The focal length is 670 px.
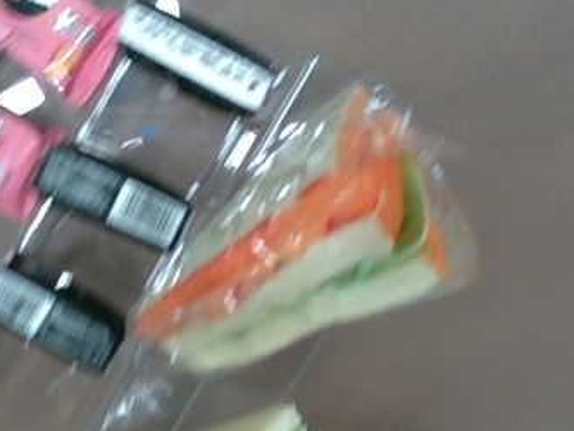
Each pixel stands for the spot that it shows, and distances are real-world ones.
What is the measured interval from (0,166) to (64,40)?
8.0 centimetres

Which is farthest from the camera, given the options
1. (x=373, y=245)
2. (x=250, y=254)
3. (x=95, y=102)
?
(x=95, y=102)

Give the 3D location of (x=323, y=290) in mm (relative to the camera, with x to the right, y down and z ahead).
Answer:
(12, 27, 236)

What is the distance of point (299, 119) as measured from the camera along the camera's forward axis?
1.513ft

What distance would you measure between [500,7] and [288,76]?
153mm

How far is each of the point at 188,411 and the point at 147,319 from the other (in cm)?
20.3

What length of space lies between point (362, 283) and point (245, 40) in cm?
26.8

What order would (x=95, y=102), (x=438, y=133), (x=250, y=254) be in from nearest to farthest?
(x=250, y=254) → (x=95, y=102) → (x=438, y=133)

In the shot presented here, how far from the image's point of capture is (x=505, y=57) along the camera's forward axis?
481 millimetres

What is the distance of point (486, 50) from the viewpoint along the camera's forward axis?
478 millimetres

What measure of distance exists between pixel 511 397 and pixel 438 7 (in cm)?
29.0

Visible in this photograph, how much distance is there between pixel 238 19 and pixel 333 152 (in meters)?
0.250

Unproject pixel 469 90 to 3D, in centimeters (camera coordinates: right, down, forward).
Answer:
(12.5, -8.6, 48.0)

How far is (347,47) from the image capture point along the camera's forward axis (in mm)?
461

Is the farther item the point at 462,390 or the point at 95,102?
the point at 462,390

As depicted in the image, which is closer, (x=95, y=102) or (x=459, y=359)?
(x=95, y=102)

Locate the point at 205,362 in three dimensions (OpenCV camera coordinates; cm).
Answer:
(-3.7, 6.8, 30.0)

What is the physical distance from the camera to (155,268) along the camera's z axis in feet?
1.474

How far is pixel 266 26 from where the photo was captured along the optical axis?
450 millimetres

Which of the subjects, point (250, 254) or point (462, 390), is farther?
point (462, 390)

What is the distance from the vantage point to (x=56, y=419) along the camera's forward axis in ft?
1.493

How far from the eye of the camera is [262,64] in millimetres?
313

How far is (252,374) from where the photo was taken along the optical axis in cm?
47.8
